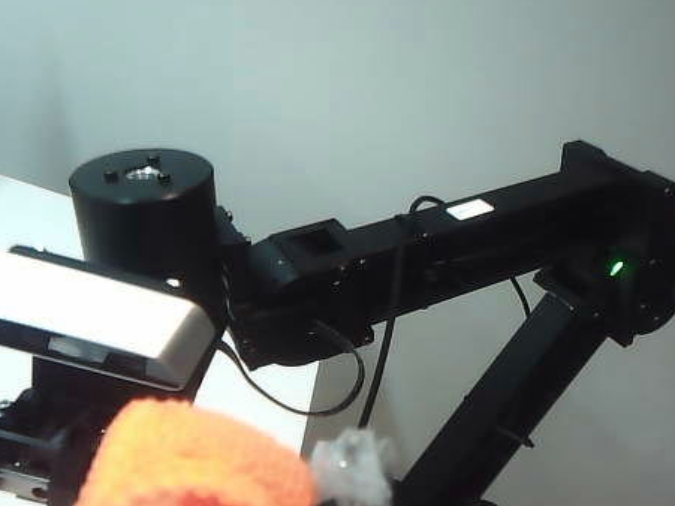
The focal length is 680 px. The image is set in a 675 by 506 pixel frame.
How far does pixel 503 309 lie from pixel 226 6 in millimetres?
771

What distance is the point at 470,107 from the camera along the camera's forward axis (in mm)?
1236

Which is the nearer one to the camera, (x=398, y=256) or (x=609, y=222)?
(x=398, y=256)

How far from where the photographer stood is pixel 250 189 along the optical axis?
1346mm

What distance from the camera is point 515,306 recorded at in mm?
1328

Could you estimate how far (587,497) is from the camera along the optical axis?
1554mm

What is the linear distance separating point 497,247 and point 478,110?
2.877 ft

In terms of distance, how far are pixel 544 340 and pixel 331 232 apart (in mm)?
189

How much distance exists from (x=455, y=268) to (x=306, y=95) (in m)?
0.920

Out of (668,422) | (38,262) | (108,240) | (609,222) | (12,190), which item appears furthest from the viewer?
(668,422)

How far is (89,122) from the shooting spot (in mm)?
1323

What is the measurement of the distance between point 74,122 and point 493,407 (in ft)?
3.608

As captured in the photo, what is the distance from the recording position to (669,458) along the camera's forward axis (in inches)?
58.41

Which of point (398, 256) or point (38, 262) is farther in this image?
point (398, 256)

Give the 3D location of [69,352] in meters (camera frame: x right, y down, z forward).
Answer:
(-0.083, 0.031, 0.217)

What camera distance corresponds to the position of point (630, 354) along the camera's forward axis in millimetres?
1380

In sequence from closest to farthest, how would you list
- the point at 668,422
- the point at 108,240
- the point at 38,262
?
the point at 38,262 → the point at 108,240 → the point at 668,422

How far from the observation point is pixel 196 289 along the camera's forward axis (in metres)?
0.326

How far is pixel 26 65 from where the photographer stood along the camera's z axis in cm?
129.1

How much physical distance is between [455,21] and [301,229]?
0.905 metres

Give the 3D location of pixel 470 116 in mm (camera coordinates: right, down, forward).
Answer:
(247, -254, 1242)

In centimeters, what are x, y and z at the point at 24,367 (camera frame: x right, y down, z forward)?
(-32.8, 12.0, 73.5)

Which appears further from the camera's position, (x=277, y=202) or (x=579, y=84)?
(x=277, y=202)
